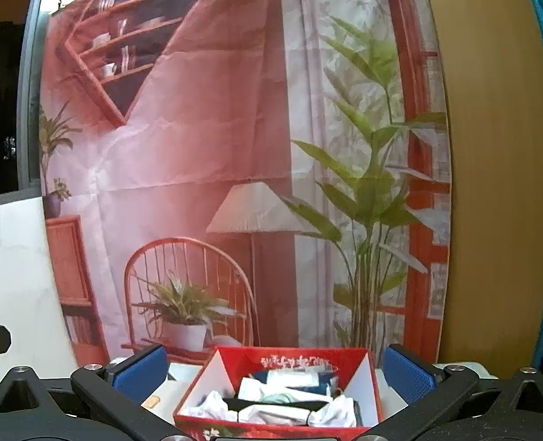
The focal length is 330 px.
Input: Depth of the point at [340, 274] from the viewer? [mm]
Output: I'd say 823 mm.
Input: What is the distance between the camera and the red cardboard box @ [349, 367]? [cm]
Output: Roughly 59.1 cm from the viewpoint.
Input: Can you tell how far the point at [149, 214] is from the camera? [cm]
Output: Its depth is about 90.0 cm.
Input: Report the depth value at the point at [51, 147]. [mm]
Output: Its depth is about 944 mm.
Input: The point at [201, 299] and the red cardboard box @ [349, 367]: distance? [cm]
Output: Roughly 47.5 cm in a straight line.
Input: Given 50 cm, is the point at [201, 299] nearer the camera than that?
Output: No.
